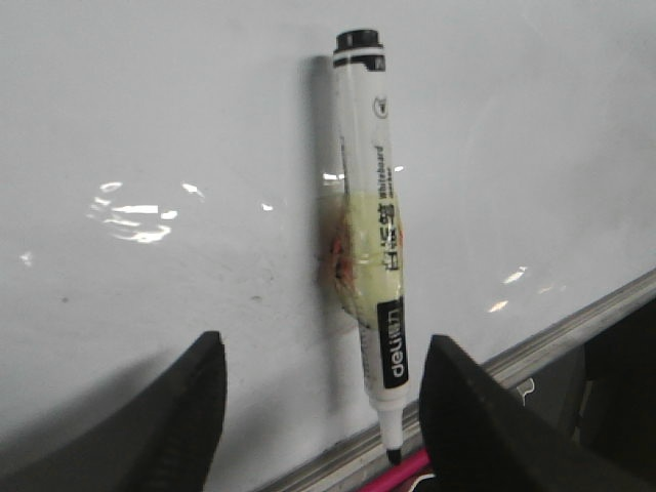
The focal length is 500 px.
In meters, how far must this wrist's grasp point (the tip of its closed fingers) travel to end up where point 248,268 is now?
0.05

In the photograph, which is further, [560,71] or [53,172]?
[560,71]

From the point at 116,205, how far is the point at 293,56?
0.07 m

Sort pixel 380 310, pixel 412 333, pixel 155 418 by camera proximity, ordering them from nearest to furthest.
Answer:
pixel 155 418, pixel 380 310, pixel 412 333

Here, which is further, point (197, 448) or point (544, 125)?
point (544, 125)

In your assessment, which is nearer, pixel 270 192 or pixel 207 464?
pixel 207 464

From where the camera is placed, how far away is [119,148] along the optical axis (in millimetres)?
130

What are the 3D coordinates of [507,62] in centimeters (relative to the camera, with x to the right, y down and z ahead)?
(8.1, -7.4, 23.1)

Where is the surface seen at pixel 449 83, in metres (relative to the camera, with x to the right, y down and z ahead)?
(0.049, -0.058, 0.208)

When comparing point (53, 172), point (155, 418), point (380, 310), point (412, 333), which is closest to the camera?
point (155, 418)

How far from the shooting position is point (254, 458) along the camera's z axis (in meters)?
0.17

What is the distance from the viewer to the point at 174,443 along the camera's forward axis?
7.6 centimetres

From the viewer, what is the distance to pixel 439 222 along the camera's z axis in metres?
0.21

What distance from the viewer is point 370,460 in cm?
20.0

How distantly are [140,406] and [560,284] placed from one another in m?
0.26

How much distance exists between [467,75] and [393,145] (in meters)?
0.05

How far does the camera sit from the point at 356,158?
150mm

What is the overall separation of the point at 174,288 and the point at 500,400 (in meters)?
0.09

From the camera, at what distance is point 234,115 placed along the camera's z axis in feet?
0.49

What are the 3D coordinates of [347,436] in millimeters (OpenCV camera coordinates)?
(7, 81, 196)

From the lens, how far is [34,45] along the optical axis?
116 millimetres

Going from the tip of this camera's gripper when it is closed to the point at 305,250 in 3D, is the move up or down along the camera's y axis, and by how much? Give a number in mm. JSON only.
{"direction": "up", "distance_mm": 25}

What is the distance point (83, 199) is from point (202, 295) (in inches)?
1.69

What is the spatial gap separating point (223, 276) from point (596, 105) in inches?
9.57

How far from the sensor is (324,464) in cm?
18.8

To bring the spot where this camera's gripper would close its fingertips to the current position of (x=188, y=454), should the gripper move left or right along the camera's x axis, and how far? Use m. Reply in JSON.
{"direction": "left", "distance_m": 0.022}

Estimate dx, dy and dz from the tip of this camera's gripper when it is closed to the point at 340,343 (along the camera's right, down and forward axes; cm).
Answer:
(0.5, 1.1, 7.1)
